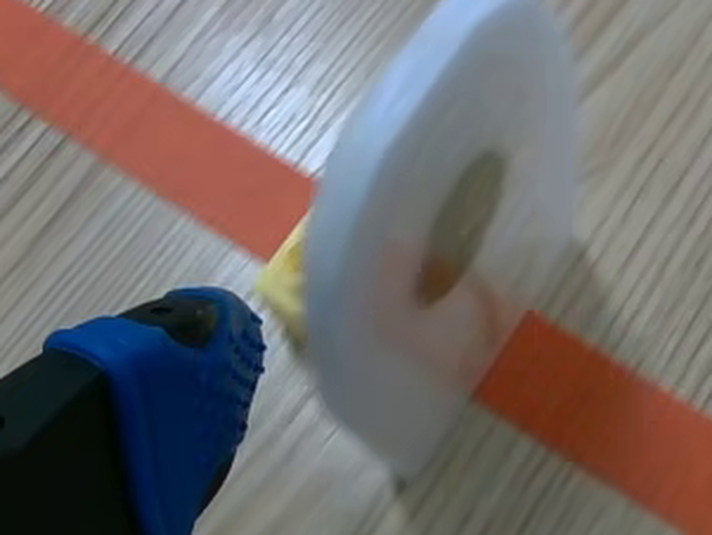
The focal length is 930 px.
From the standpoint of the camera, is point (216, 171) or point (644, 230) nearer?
point (644, 230)

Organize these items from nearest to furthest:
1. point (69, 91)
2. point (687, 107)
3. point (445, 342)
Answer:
point (445, 342)
point (687, 107)
point (69, 91)

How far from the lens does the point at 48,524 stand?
0.087 m

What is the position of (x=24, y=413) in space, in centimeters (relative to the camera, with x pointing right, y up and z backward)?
(-3.0, -1.3, -8.8)

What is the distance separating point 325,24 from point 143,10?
1.60 inches

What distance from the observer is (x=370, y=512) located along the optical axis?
15.7cm

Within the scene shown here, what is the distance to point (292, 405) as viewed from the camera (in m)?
0.167

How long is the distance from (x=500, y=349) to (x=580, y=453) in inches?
0.90

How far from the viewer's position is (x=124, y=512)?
0.325 feet

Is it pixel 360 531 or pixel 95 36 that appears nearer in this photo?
pixel 360 531

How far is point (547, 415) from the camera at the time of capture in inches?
6.24

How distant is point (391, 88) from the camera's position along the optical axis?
90 mm

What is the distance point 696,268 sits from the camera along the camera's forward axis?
16.4cm

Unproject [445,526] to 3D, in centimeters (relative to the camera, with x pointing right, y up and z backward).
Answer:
(1.5, -4.4, -15.4)

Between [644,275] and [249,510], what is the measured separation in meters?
0.081

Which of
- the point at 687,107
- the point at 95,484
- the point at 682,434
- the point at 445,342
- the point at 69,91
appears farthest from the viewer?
the point at 69,91

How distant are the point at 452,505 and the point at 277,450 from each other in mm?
32

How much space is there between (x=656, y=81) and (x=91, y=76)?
0.117 m

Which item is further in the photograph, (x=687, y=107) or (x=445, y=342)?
(x=687, y=107)

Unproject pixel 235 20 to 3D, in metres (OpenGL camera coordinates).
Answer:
(-0.025, 0.053, -0.204)

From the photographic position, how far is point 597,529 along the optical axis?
0.491 ft

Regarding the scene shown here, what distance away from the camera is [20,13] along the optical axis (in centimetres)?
21.4

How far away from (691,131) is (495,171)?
0.261 feet
